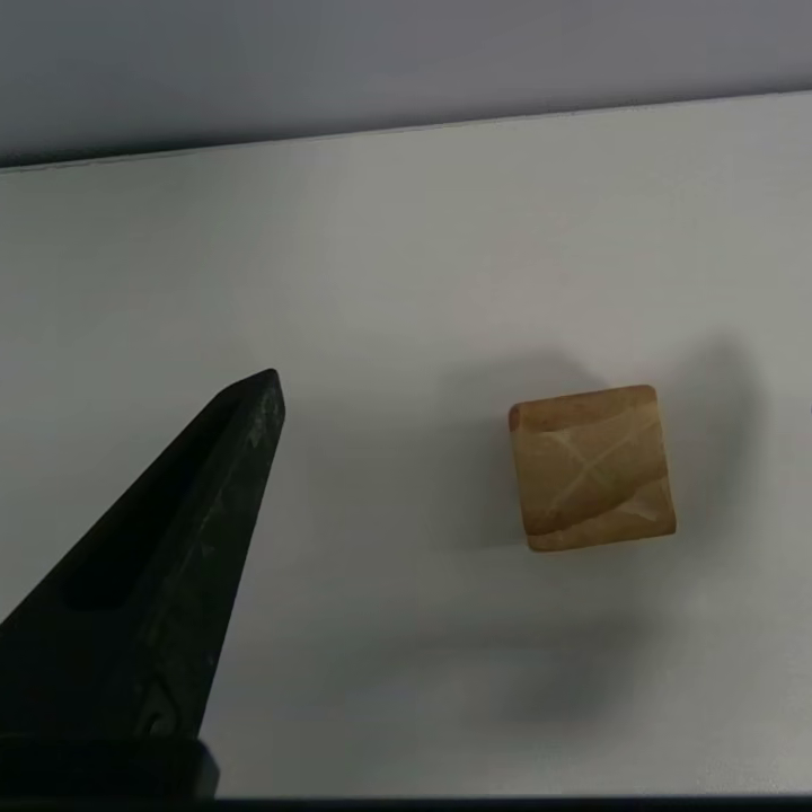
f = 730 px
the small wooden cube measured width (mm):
26
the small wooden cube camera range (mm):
126
